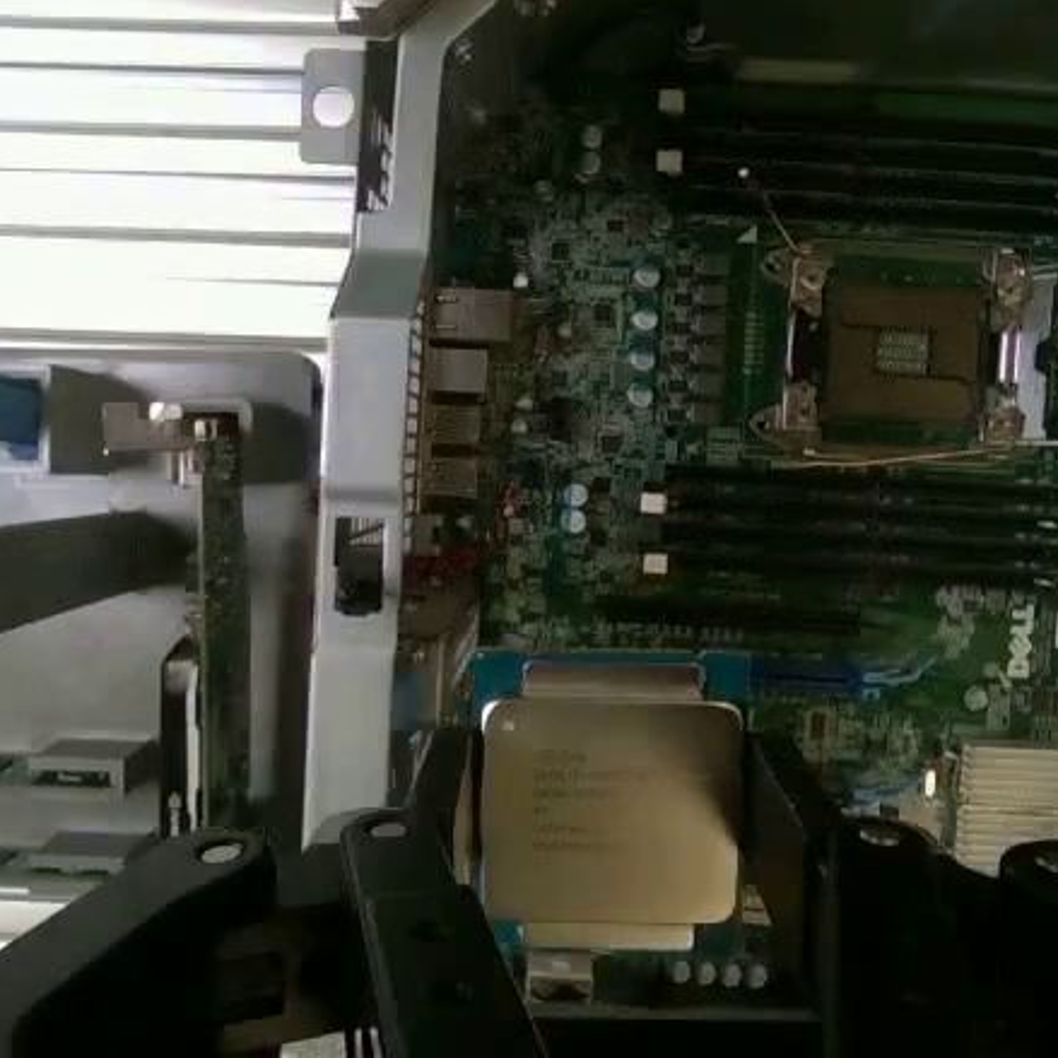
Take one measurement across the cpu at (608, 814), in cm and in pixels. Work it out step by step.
Real size ~ 3.9 cm
Edges: (608, 666), (608, 945)
Size in pixels = 945 - 666 = 279 px
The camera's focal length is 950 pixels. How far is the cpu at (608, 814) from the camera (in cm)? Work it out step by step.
Distance from the camera = focal length * real size / size in pixels = 950 * 3.9 / 279 = 13.3 cm
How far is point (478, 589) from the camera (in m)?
0.340
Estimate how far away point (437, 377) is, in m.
0.313
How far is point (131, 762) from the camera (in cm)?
34.4
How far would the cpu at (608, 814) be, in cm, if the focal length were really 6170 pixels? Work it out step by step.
Distance from the camera = focal length * real size / size in pixels = 6170 * 3.9 / 279 = 86.2 cm
